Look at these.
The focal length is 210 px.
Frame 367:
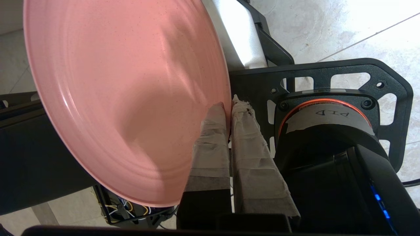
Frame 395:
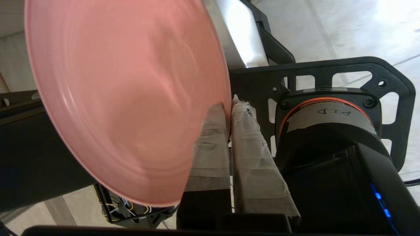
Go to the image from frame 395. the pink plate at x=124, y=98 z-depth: 19.9 centimeters
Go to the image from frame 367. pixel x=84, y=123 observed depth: 20.1 centimeters
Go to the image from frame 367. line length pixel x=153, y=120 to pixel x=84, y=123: 6.8 centimeters
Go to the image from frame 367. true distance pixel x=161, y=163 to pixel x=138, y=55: 9.8 centimeters
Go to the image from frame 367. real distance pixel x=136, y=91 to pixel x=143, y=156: 6.3 centimeters
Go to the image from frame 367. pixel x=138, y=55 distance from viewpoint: 17.7 centimeters
